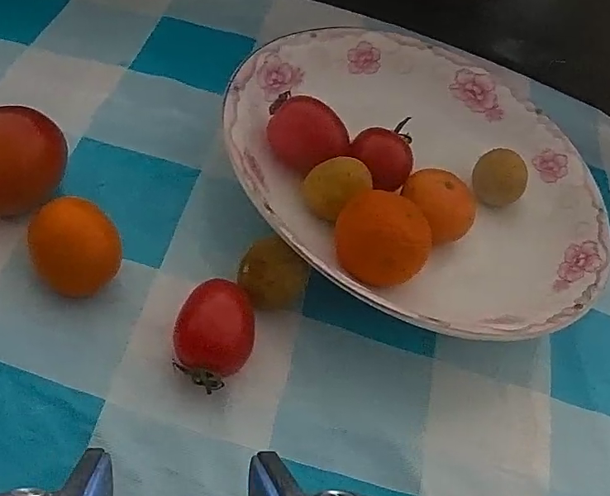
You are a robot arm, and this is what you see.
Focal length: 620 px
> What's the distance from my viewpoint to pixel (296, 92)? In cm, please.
I'd estimate 29.5 centimetres.
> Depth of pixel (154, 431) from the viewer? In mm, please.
Looks like 190 millimetres.
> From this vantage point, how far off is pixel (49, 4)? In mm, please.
Close to 323 millimetres.
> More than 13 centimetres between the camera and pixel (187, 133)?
Yes
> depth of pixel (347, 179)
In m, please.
The camera is 0.244 metres from pixel (347, 179).
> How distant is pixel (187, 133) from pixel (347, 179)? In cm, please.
roughly 8.4 centimetres
